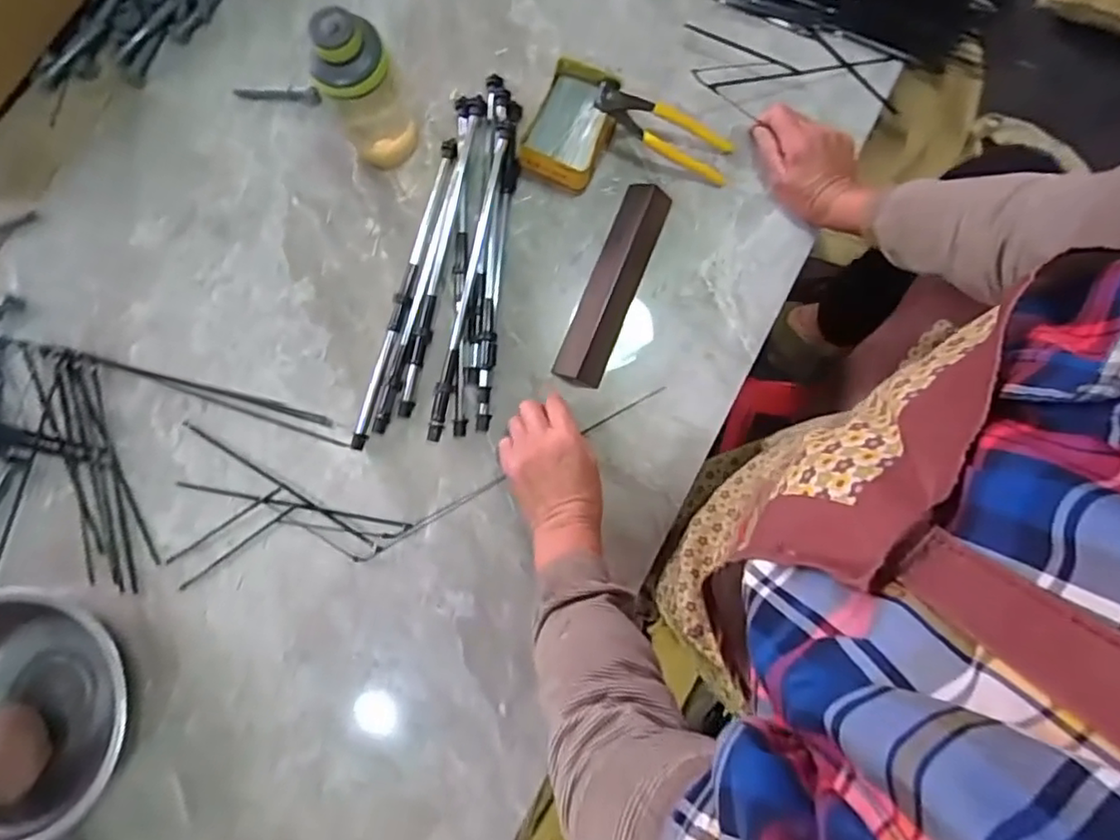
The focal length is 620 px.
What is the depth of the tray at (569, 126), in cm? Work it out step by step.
Edge pixels: (598, 68), (546, 182)
Physical size ≈ 13.3 cm
Size in pixels = √((598 − 546)² + (182 − 68)²) = 125 px
Depth = focal length × physical size ÷ size in pixels = 620 × 13.3 ÷ 125 = 66.0 cm
